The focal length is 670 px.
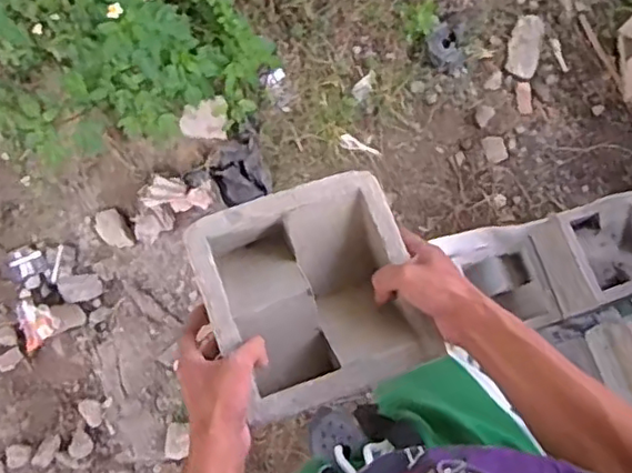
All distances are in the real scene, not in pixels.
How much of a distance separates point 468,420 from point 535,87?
1.231 meters

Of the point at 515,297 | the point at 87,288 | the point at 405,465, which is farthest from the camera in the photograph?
the point at 87,288

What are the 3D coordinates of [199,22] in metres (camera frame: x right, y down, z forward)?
(-0.266, -0.491, 1.533)

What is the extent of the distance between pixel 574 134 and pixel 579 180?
121 mm

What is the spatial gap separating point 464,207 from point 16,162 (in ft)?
3.594

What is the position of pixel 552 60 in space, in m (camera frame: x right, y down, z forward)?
(0.599, -0.445, 1.669)

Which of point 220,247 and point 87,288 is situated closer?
point 220,247

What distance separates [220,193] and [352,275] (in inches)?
37.25

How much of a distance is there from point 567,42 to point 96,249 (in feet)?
4.201

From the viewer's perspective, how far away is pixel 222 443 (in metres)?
0.542

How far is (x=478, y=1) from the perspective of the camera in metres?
1.653

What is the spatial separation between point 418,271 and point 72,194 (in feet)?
4.087

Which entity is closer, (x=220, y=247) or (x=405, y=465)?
(x=405, y=465)

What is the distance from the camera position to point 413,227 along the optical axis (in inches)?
62.72

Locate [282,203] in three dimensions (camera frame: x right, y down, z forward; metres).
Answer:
(-0.032, -0.032, 0.650)

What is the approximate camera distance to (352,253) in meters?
0.657

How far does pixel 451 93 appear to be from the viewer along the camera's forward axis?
5.405 ft

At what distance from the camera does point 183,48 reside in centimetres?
143.2

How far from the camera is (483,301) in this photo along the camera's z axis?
572 mm

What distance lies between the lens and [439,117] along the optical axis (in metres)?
1.642

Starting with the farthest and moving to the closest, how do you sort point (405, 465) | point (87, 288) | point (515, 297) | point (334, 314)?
point (87, 288), point (515, 297), point (334, 314), point (405, 465)

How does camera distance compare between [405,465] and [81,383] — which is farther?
[81,383]

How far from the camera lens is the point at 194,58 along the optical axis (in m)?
1.454
